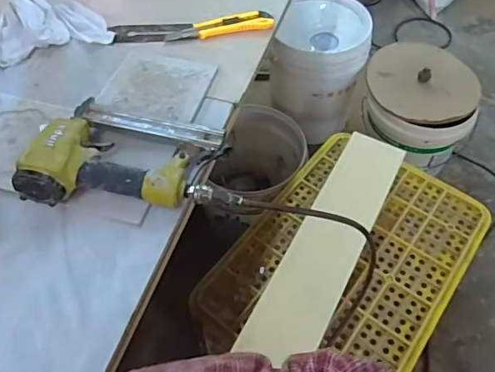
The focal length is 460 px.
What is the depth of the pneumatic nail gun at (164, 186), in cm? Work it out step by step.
Opposite edges: (12, 183), (227, 146)
True size ≈ 28.0 cm
Size in pixels = √((227 − 12)² + (183 − 146)²) = 218 px
Depth = focal length × true size / size in pixels = 460 × 28.0 / 218 = 59.1 cm
